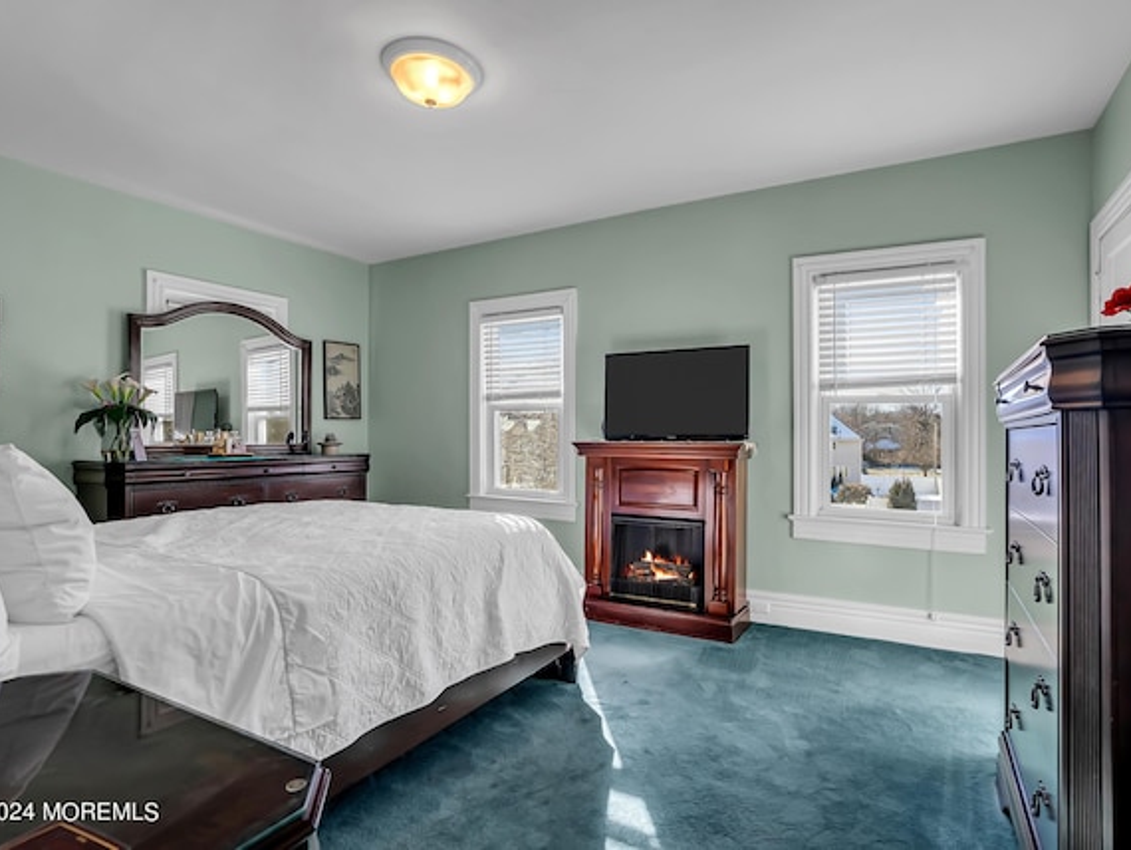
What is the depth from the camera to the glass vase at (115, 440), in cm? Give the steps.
Opposite edges: (123, 423), (123, 462)
Physical size across the line of sight ≈ 23.4 cm
Apparent size = 462 − 423 = 39 px
Focal length ≈ 660 px
Distance from the camera = focal length × physical size / apparent size = 660 × 23.4 / 39 = 396.0 cm
